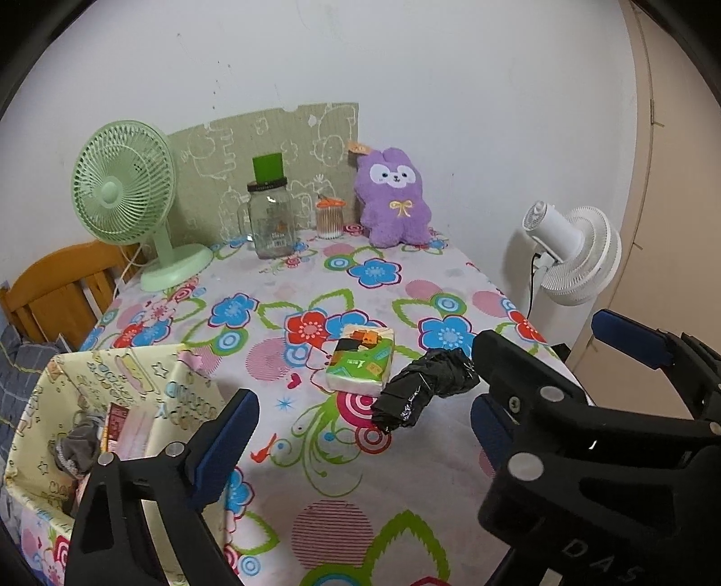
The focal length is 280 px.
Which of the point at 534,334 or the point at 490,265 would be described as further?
the point at 490,265

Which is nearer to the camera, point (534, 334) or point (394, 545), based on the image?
point (394, 545)

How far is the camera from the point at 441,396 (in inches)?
9.24

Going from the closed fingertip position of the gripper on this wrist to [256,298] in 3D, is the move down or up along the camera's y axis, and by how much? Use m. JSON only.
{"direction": "up", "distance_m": 0.058}

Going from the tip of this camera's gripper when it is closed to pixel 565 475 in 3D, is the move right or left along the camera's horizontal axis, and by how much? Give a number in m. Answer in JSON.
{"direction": "right", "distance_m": 0.041}

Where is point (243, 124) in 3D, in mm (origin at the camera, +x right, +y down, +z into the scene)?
(-242, -383, 422)

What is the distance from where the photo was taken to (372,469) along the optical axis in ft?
0.612

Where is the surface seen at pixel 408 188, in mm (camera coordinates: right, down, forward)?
(83, -234, 469)

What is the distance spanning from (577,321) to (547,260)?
74.0 centimetres

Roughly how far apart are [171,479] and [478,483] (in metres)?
0.199

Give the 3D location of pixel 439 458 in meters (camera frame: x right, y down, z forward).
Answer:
(0.059, 0.111, 0.190)

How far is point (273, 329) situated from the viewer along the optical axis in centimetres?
31.5

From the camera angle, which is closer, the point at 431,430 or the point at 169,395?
the point at 169,395

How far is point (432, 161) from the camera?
1.789ft

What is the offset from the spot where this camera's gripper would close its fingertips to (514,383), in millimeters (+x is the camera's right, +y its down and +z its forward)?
(45, -14, -58)

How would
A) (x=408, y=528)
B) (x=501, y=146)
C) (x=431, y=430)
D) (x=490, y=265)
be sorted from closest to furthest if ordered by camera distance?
1. (x=408, y=528)
2. (x=431, y=430)
3. (x=501, y=146)
4. (x=490, y=265)

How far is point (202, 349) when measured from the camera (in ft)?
0.950

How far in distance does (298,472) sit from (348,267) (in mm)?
320

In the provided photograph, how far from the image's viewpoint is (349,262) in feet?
1.467

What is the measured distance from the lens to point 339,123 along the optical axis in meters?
0.465

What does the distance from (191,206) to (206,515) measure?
1.952 feet

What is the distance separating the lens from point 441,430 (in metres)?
0.210

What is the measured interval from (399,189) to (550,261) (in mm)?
429

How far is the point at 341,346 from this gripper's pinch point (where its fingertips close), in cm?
13.2

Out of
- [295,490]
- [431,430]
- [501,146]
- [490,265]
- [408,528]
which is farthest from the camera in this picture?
[490,265]

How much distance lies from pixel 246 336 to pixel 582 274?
67.8 cm

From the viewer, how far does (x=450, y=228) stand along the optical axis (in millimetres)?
656
